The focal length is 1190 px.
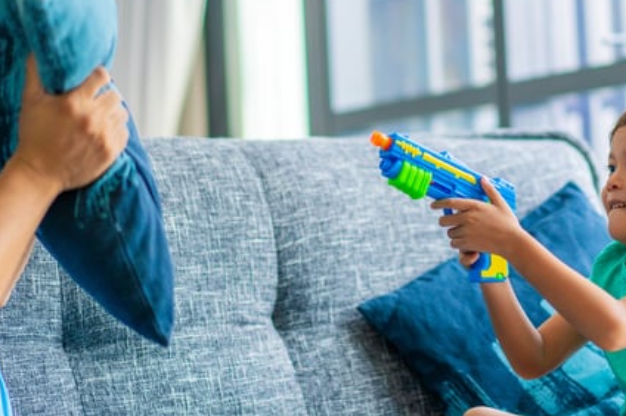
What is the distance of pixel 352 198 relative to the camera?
1.94 m

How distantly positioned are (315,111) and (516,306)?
2.71 metres

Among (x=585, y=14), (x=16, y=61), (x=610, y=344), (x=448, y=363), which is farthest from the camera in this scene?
(x=585, y=14)

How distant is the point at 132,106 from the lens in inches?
181

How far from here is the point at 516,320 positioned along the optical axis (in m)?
1.72

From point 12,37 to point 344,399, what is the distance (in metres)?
0.89

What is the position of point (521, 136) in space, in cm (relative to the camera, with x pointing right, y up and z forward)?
(41, 14, 230)

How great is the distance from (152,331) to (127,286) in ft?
0.18

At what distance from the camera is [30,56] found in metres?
1.08

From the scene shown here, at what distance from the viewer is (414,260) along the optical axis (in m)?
1.96

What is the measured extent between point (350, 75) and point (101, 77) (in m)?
3.36

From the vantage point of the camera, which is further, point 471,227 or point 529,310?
point 529,310

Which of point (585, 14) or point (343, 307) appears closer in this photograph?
point (343, 307)

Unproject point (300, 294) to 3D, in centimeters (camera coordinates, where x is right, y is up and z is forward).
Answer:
(-2, -13, 185)

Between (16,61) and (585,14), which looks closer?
(16,61)

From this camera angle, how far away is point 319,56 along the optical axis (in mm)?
4383

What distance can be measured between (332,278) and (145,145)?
1.17 feet

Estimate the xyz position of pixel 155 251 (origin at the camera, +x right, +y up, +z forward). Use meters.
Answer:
(-0.15, -0.04, 1.18)

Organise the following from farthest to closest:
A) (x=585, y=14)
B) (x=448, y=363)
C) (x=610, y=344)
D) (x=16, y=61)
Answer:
(x=585, y=14) → (x=448, y=363) → (x=610, y=344) → (x=16, y=61)

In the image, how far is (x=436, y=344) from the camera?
183 cm

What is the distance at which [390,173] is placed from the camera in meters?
1.53

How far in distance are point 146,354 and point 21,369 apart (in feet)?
0.58

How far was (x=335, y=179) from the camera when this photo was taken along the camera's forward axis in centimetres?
194
